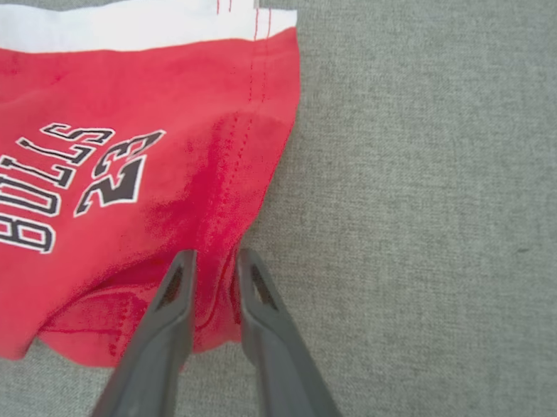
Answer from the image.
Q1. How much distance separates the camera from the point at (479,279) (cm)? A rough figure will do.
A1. Depth: 12 centimeters.

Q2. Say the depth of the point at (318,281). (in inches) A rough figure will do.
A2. The point at (318,281) sits about 5 inches away.

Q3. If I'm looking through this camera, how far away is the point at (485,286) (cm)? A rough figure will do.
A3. Roughly 12 centimeters.

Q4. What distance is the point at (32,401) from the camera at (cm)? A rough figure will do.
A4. Depth: 11 centimeters.

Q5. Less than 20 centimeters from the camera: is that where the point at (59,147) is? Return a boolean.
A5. True

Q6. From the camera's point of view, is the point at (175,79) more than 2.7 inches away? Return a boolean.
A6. True

